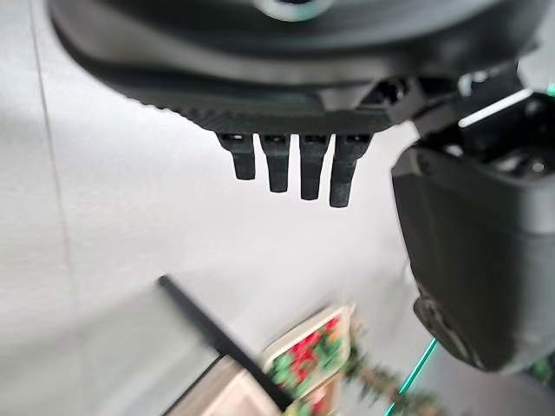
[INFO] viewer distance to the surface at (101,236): 0.543 metres
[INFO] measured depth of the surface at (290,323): 1.085 metres
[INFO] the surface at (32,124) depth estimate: 0.435 metres
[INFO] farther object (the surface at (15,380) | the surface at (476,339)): the surface at (15,380)
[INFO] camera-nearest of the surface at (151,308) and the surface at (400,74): the surface at (400,74)
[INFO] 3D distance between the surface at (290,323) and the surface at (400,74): 1.138 metres
